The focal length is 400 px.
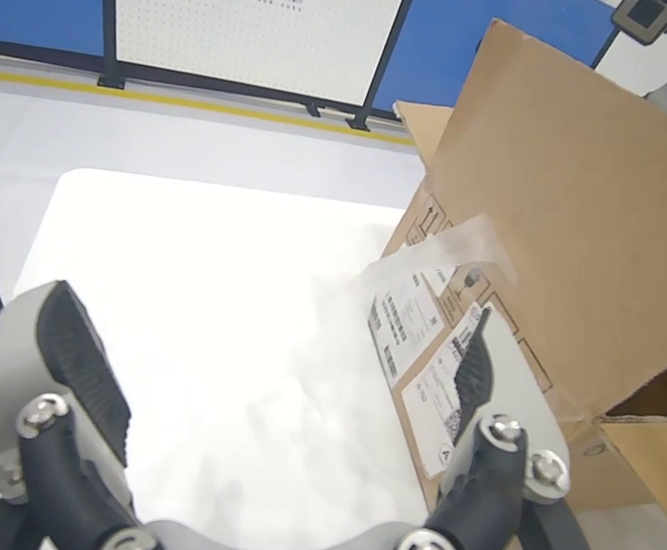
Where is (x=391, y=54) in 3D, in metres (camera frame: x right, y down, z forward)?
(0.327, -1.277, 2.411)

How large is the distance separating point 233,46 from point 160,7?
402 millimetres

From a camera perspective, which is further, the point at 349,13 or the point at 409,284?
the point at 349,13

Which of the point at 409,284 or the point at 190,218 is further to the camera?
the point at 190,218

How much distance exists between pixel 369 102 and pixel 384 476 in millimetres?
2590

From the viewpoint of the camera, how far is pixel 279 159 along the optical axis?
2.016 metres

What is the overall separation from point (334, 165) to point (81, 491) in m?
2.183

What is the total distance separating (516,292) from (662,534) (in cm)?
30.6

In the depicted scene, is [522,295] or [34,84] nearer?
[522,295]

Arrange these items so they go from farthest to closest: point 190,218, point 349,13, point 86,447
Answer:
point 349,13 > point 190,218 > point 86,447

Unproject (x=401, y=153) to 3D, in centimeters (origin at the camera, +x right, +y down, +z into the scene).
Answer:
(40.6, -74.1, 255.2)

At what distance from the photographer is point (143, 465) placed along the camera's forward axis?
0.842 feet

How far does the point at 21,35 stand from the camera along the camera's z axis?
1.770 m

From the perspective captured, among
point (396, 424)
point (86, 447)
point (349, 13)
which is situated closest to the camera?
point (86, 447)

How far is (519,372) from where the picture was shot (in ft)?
0.340

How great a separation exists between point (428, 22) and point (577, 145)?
2543 mm

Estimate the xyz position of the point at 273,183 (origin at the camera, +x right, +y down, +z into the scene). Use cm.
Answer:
(-27.3, -42.0, 184.0)

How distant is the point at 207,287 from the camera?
0.396 m

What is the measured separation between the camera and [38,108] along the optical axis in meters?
1.658

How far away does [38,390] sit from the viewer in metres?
0.068

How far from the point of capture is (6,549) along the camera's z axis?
62 millimetres

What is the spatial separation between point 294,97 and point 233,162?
2.649 feet

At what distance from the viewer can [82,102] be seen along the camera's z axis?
181.1cm
